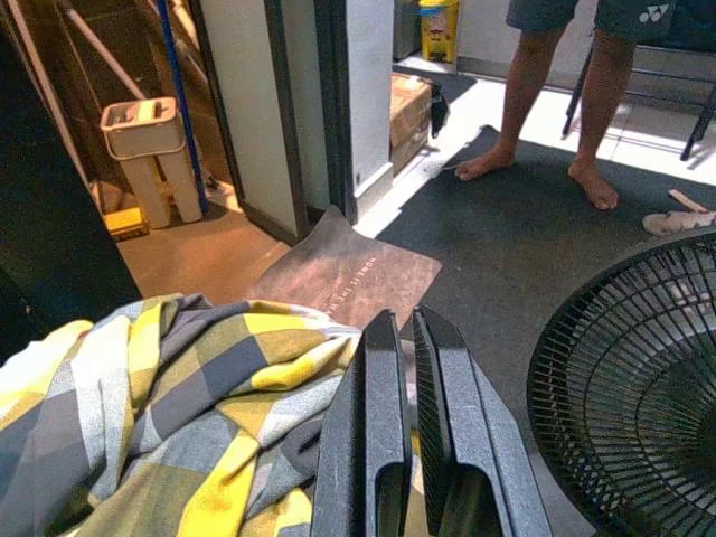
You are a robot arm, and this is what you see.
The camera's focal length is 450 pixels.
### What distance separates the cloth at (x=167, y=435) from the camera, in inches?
Around 9 inches.

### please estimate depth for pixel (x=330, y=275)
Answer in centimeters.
The camera is 101 centimeters from pixel (x=330, y=275).

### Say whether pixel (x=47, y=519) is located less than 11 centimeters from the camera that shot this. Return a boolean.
False

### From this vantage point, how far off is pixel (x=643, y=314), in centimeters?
I'd say 35 centimeters.

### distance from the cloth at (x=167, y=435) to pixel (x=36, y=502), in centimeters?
Approximately 6 centimeters.

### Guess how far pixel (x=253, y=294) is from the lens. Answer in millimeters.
Estimated at 995 millimeters.

